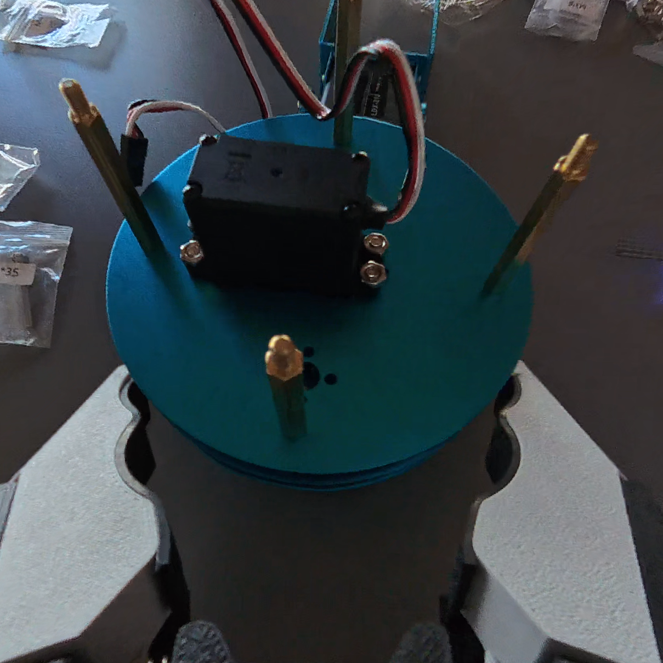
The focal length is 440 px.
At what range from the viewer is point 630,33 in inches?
11.44

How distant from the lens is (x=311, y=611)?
13.2cm

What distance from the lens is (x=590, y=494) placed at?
78mm

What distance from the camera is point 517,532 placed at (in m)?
0.071

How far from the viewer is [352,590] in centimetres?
13.6

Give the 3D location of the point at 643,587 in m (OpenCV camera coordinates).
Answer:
(0.046, 0.038, 0.062)

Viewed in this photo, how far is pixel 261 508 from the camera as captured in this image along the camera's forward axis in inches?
5.85

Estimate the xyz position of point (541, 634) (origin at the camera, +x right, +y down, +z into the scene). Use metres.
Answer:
(0.028, 0.042, 0.055)

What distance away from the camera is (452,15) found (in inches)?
11.56

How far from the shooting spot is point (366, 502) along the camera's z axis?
0.495ft

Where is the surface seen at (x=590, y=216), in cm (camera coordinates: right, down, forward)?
(12.1, -5.1, 22.1)

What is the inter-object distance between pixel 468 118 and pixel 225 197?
0.194m

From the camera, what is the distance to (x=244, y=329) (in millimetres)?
118
